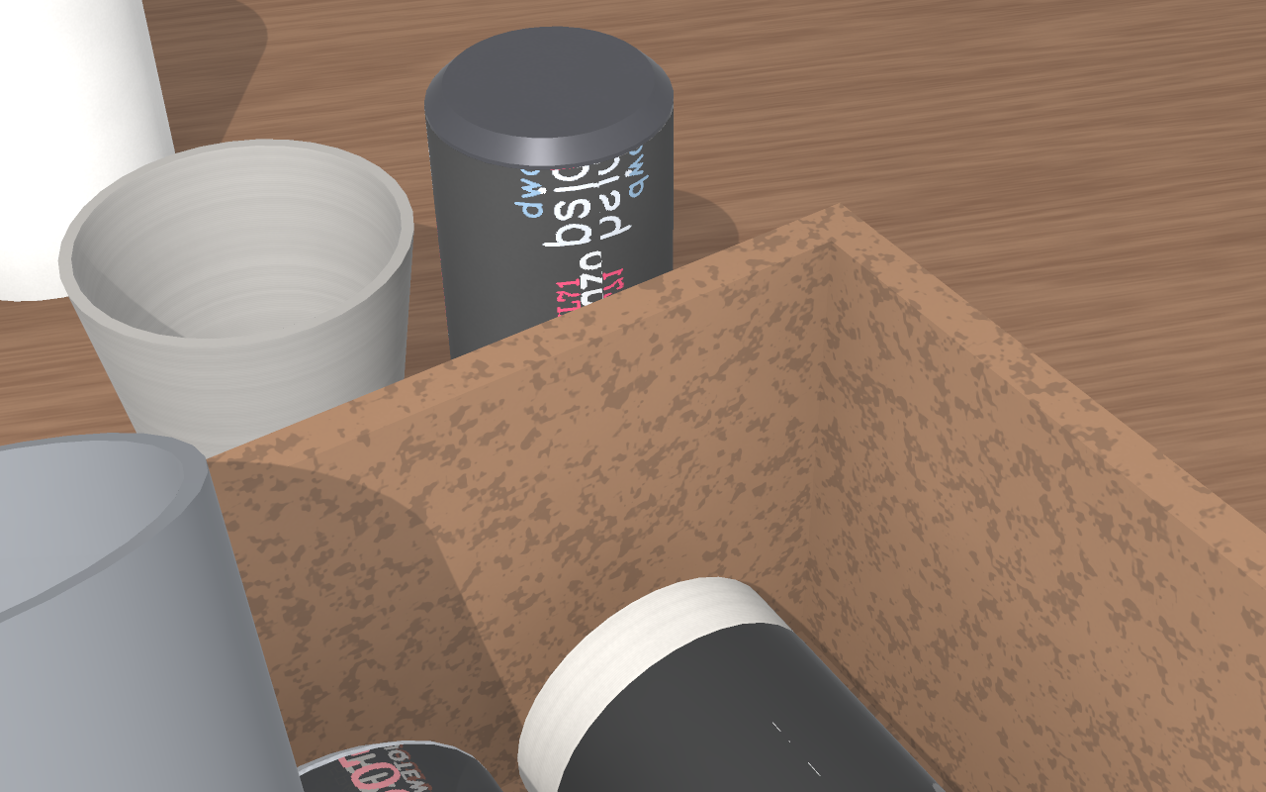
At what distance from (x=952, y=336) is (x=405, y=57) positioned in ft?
1.185

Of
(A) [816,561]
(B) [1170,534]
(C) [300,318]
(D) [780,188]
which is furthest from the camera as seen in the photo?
(D) [780,188]

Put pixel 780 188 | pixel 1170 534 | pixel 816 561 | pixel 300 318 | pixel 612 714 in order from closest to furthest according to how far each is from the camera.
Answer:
1. pixel 1170 534
2. pixel 612 714
3. pixel 816 561
4. pixel 300 318
5. pixel 780 188

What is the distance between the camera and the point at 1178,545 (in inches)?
11.53

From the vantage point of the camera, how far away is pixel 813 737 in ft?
1.065

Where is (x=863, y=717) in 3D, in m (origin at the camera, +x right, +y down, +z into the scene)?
(0.044, 0.062, 0.337)

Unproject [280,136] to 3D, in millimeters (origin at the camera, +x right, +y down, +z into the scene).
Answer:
(-121, -89, 601)

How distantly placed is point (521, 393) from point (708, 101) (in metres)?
0.311

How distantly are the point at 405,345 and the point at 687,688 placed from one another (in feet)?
0.457

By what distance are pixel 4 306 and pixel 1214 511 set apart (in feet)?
1.238

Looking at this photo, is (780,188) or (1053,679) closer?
(1053,679)

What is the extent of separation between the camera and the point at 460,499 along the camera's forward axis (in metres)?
0.332

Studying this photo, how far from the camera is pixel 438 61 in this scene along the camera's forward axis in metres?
0.637

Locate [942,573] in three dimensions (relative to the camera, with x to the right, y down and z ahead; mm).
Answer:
(64, 37, 361)

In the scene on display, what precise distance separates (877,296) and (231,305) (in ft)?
0.646

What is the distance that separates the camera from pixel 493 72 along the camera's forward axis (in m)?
0.373

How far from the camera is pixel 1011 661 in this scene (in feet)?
1.151

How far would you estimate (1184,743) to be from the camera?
312mm

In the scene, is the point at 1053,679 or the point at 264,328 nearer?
the point at 1053,679

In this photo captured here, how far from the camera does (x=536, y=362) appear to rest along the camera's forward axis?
32.3cm

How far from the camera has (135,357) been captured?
0.393m

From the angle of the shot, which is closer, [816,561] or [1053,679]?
[1053,679]

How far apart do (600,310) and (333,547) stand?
0.220ft
